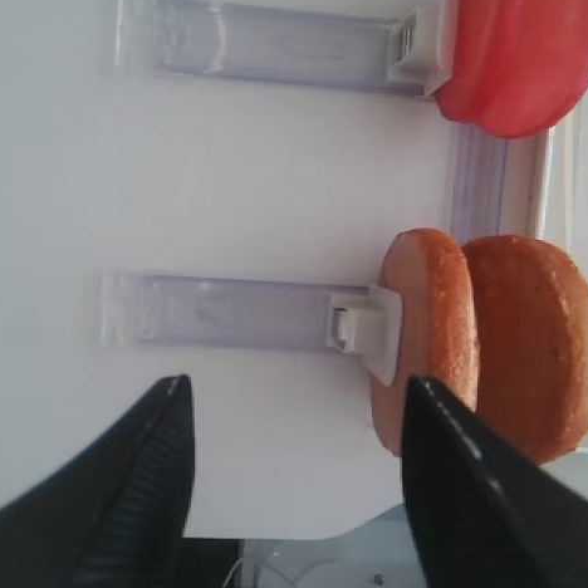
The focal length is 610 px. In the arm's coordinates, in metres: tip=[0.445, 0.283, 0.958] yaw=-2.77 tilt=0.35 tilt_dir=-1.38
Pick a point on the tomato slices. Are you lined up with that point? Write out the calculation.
Tomato slices: pixel (527, 48)
Where the gripper would land: (269, 305)
Error right in the picture ≈ 0.095 m
Error up in the picture ≈ 0.104 m
Picture right, in the arm's axes = (cos(yaw), sin(yaw)) = (cos(-2.77), sin(-2.77)) = (-0.932, -0.363)
Picture up, in the arm's axes = (-sin(yaw), cos(yaw)) = (0.363, -0.932)
Move = error right × picture right + error up × picture up = 0.095 × (-0.932, -0.363) + 0.104 × (0.363, -0.932) = (-0.051, -0.131) m
Goal = tip + move = (0.445, 0.283) + (-0.051, -0.131) = (0.394, 0.152) m
Length of the move = √((-0.051)² + (-0.131)²) = 0.141 m
Lined up (within 0.02 m)? 0.141 ≥ 0.02, so no
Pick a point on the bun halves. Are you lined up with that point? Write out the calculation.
Bun halves: pixel (508, 351)
Where the gripper would land: (269, 305)
Error right in the picture ≈ 0.091 m
Error up in the picture ≈ -0.012 m
Picture right, in the arm's axes = (cos(yaw), sin(yaw)) = (cos(-2.77), sin(-2.77)) = (-0.932, -0.363)
Picture up, in the arm's axes = (-sin(yaw), cos(yaw)) = (0.363, -0.932)
Move = error right × picture right + error up × picture up = 0.091 × (-0.932, -0.363) + (-0.012) × (0.363, -0.932) = (-0.089, -0.022) m
Goal = tip + move = (0.445, 0.283) + (-0.089, -0.022) = (0.356, 0.261) m
Length of the move = √((-0.089)² + (-0.022)²) = 0.092 m
Lined up (within 0.02 m)? 0.092 ≥ 0.02, so no
